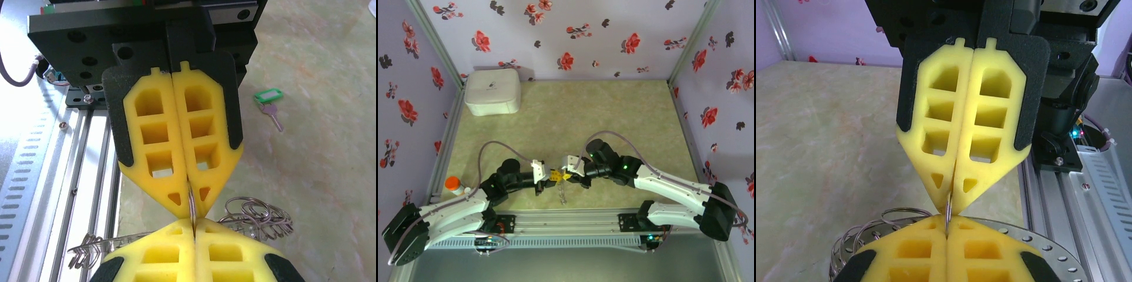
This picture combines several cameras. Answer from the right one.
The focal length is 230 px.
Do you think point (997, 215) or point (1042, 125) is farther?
point (1042, 125)

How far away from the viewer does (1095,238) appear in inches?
10.20

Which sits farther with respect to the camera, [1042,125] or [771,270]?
[1042,125]

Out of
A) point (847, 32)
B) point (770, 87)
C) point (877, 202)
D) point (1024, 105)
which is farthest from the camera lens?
point (847, 32)

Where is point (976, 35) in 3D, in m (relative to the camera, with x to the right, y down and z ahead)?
(0.012, -0.038, 0.083)

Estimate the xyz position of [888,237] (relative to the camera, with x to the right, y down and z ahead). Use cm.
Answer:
(-1.8, 3.0, 7.2)

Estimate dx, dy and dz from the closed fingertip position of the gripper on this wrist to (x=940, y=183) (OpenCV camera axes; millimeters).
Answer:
(-2, -13, -4)

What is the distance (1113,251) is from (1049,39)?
257 mm

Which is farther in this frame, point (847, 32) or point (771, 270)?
point (847, 32)

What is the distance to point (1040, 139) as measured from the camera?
1.243 ft

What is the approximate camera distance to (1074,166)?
1.121 feet

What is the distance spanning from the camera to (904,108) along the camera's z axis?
8.9 centimetres

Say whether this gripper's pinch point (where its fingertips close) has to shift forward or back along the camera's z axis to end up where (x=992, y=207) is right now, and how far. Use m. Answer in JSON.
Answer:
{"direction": "forward", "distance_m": 0.198}

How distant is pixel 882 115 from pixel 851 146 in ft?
0.347

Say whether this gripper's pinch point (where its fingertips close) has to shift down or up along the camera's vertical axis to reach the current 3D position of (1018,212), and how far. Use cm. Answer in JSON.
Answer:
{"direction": "down", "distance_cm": 5.9}

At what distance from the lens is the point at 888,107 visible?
1.617ft

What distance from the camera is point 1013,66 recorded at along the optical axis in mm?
80

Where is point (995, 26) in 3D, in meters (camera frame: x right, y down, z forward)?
(0.018, -0.040, 0.080)

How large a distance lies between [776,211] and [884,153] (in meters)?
0.160

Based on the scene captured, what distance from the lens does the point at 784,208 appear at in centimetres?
28.9

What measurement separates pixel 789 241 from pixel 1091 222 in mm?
353

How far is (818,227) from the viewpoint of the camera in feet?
0.885

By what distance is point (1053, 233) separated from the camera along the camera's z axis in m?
0.266

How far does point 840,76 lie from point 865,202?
455 millimetres

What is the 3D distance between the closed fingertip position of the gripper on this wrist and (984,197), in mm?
221

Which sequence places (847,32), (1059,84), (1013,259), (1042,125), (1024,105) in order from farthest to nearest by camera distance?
(847,32)
(1042,125)
(1059,84)
(1024,105)
(1013,259)
